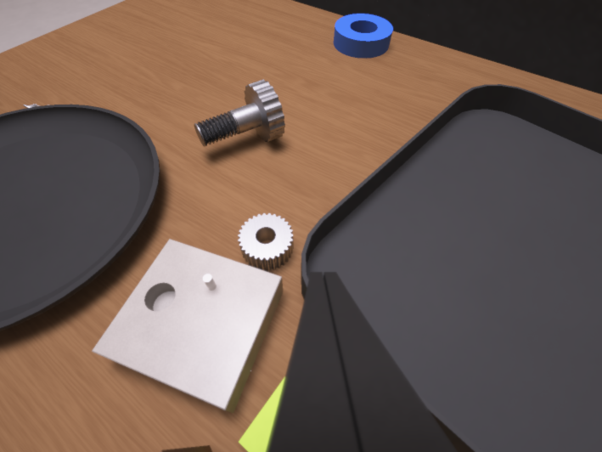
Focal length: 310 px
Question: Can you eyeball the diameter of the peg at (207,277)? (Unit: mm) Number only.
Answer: 5

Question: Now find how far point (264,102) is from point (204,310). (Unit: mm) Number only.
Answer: 162

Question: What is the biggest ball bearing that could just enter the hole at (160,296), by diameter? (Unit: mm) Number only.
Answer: 17

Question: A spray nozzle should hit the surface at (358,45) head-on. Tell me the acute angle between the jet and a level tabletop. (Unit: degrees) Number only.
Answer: 1

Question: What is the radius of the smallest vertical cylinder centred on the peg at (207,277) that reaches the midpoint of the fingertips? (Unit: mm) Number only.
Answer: 63

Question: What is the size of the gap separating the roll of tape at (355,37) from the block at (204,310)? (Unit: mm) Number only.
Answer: 296

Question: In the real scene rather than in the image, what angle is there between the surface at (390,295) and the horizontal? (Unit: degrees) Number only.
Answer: 0

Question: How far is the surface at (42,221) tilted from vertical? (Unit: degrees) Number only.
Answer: 90

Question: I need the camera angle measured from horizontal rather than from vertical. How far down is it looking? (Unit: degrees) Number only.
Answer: 56

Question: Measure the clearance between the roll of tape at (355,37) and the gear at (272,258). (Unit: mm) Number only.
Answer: 251

